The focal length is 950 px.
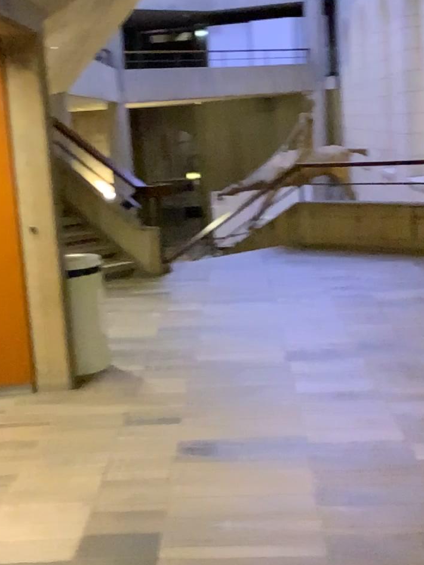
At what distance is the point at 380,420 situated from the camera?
15.4 ft

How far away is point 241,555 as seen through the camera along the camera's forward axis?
3383 millimetres

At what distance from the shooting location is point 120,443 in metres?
4.63

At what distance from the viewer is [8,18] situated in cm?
455

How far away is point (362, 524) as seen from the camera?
3.59m

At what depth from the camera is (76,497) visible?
3.99m

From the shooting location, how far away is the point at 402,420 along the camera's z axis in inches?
184
